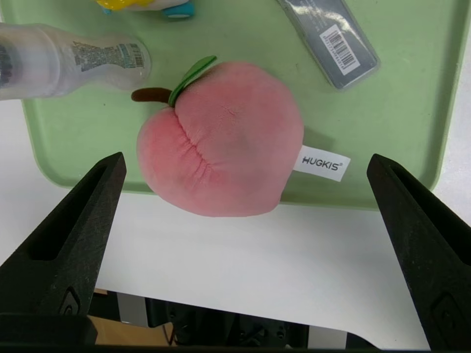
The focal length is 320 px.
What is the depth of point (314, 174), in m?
0.277
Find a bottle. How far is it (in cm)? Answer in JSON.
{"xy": [9, 62], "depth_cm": 15.5}
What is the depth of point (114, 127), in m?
0.316
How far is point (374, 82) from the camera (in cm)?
24.1
